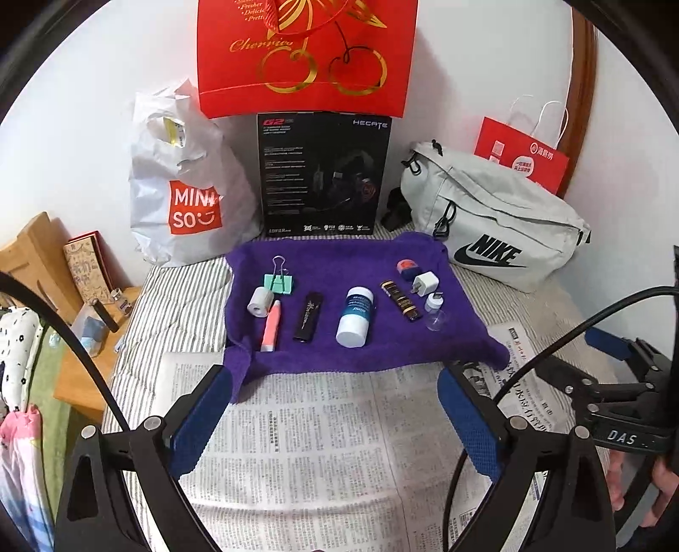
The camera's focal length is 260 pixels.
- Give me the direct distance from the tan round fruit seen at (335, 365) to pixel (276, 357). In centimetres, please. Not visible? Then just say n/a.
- n/a
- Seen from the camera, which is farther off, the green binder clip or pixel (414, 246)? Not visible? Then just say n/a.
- pixel (414, 246)
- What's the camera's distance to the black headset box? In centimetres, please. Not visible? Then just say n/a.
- 39.6 centimetres
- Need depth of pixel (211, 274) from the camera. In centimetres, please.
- 40.3 centimetres
